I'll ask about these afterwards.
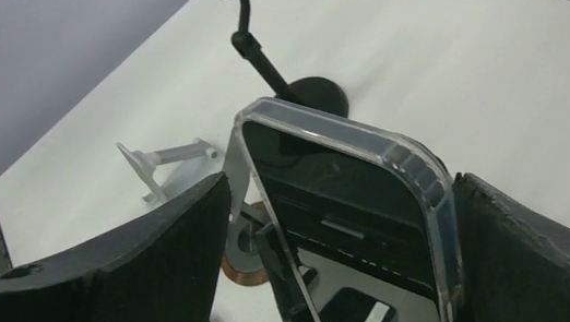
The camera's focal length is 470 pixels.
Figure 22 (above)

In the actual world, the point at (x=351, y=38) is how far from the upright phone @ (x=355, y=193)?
519 mm

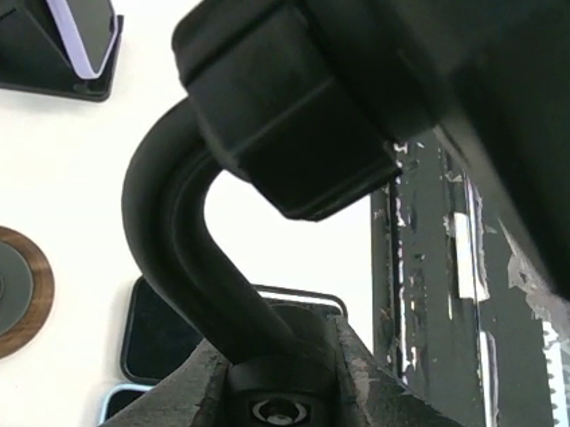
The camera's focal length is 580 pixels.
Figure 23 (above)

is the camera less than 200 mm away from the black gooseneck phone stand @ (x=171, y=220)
yes

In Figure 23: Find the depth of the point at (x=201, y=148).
84 mm

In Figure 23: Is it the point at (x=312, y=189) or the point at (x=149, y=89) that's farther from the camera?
the point at (x=149, y=89)

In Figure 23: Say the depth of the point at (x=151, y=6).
491 mm

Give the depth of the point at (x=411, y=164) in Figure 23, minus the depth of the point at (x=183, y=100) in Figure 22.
-242 mm

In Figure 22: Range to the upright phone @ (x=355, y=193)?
127 mm

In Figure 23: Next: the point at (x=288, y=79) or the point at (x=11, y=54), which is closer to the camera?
the point at (x=288, y=79)

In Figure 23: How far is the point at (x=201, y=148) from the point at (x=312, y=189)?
18 mm

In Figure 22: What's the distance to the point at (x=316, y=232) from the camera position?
154 mm

